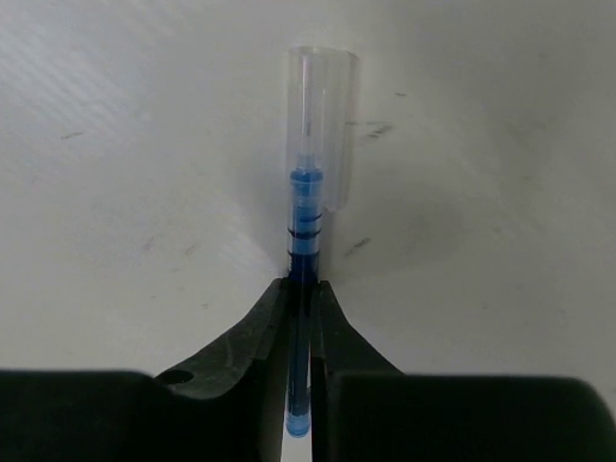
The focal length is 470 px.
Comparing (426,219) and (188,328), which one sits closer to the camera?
(426,219)

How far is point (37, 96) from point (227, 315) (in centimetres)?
8.6

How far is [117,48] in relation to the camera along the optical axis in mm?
115

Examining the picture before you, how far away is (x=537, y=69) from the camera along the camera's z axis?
0.113 m

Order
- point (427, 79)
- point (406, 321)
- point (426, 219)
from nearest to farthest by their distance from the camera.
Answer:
point (427, 79), point (426, 219), point (406, 321)

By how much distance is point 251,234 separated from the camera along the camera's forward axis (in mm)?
143

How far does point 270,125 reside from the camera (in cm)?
12.4

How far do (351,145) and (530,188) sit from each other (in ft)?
0.172

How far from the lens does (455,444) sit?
0.100ft

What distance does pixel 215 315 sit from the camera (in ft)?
0.528

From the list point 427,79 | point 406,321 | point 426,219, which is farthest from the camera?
point 406,321

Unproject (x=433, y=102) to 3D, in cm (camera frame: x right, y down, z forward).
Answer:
(3.2, -3.3, 11.9)

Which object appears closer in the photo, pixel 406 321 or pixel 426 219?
pixel 426 219

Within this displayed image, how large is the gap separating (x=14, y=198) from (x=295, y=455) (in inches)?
5.83

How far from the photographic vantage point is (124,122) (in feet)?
0.412

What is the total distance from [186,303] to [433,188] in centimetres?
8.9

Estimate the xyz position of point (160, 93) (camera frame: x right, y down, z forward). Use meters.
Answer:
(-0.038, -0.035, 0.121)

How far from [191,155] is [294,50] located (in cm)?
4.0

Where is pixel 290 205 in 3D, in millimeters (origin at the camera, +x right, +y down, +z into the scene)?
(-5, -7, 136)

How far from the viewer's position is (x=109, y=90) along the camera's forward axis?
0.397 feet

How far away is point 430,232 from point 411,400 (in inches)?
4.39

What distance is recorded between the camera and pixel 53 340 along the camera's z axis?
171mm

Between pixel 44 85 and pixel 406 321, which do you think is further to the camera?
pixel 406 321
